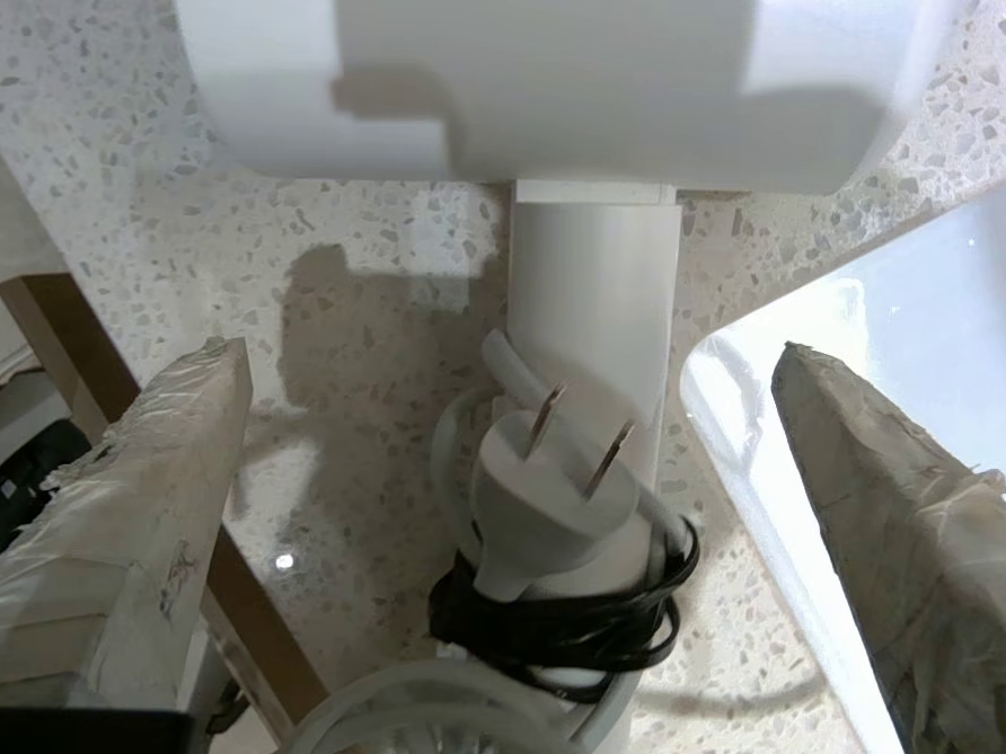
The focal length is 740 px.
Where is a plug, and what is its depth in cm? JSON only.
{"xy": [555, 491], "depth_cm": 13.7}
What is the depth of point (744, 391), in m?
0.20
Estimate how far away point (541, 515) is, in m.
0.14
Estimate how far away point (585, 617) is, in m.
0.16
